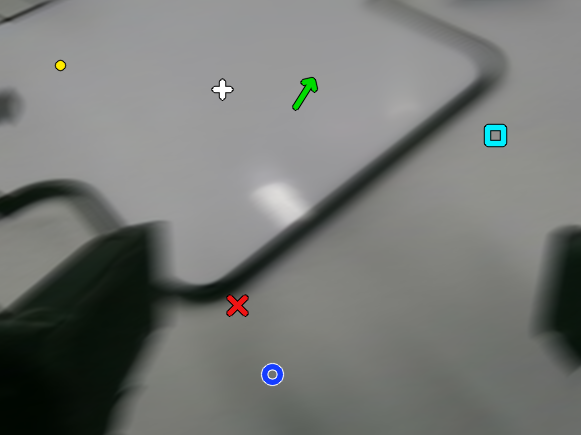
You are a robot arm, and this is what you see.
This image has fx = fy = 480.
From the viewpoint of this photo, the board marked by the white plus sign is 7.9 inches away.
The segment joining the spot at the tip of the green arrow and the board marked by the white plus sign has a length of 1.5 inches.
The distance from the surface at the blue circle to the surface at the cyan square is 4.6 inches.
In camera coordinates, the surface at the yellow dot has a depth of 8.8 inches.
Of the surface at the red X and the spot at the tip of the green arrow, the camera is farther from the spot at the tip of the green arrow.
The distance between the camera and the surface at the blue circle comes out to 5.2 inches.
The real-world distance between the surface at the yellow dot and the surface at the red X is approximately 6.1 inches.
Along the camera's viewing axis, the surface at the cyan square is 6.9 inches out.
